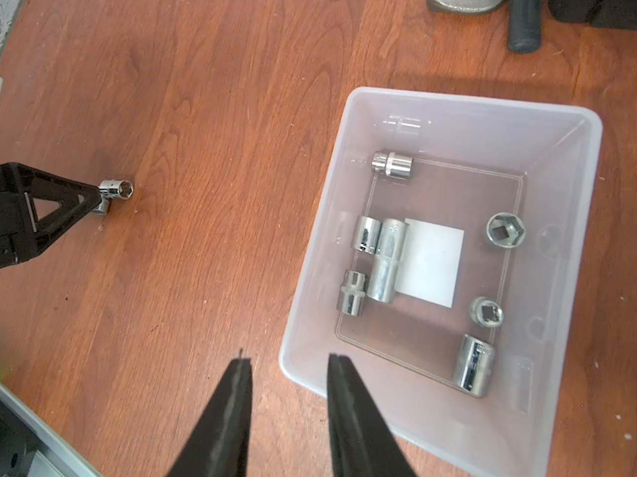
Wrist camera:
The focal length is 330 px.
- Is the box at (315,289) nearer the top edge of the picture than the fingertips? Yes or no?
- yes
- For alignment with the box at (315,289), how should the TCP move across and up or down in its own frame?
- 11 millimeters to the right and 39 millimeters down
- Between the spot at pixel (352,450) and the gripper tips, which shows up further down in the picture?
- the spot at pixel (352,450)
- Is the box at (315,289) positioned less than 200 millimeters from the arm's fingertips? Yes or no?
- yes
